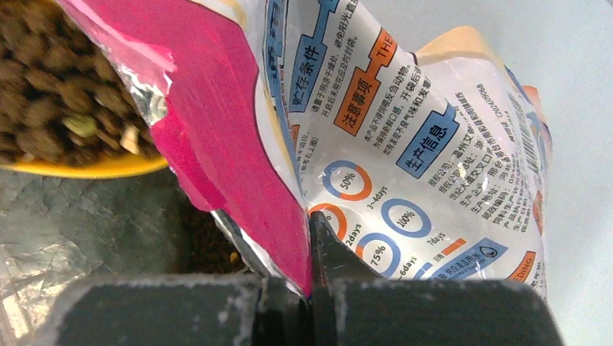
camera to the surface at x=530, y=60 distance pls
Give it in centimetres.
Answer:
Approximately 34.6 cm.
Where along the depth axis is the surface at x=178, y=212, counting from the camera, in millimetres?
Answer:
Approximately 279 mm.
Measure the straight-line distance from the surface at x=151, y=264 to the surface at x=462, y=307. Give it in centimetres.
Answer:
Approximately 28.5 cm.
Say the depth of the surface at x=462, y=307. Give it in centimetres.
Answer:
Approximately 3.2 cm.
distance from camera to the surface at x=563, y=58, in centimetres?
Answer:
Approximately 35.4 cm.
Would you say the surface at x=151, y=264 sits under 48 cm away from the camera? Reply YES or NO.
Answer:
YES.
